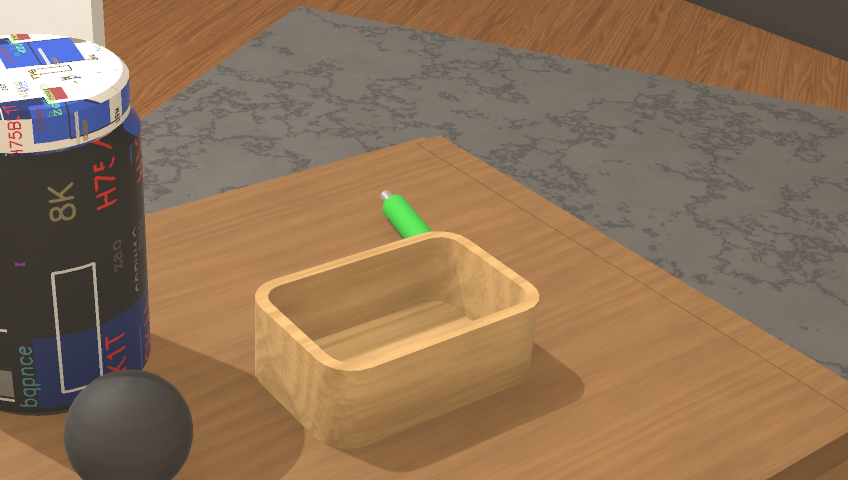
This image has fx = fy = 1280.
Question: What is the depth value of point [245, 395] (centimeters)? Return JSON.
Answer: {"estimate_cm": 45.8}

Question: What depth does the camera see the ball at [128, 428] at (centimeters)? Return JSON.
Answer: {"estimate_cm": 38.6}

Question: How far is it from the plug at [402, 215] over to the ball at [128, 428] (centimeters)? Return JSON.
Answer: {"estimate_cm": 20.2}

